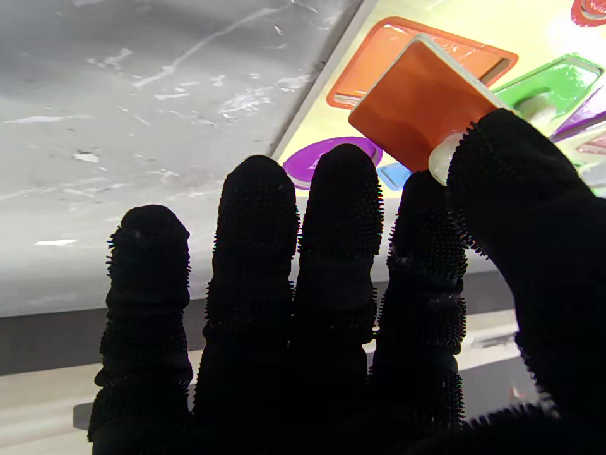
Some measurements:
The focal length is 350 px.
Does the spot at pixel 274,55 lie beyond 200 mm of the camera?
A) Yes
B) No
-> B)
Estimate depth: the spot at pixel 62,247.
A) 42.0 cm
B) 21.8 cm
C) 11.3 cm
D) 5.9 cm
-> B)
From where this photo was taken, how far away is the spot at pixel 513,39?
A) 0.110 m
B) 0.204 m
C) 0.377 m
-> A)
